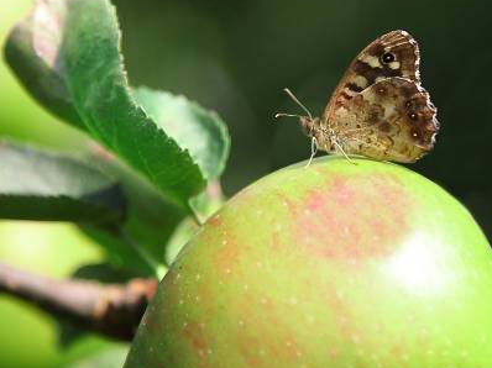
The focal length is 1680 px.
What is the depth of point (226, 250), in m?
0.300
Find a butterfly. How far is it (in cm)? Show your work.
Location: (376, 106)
Edge pixels: (308, 163), (418, 66)
Apparent span = sqrt((418 - 308)**2 + (163 - 66)**2) = 147 px
Actual span ~ 3.1 cm
Distance = focal length * actual span / apparent span = 1680 * 3.1 / 147 = 35.4 cm
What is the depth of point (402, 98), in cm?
35.3
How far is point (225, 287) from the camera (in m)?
0.295
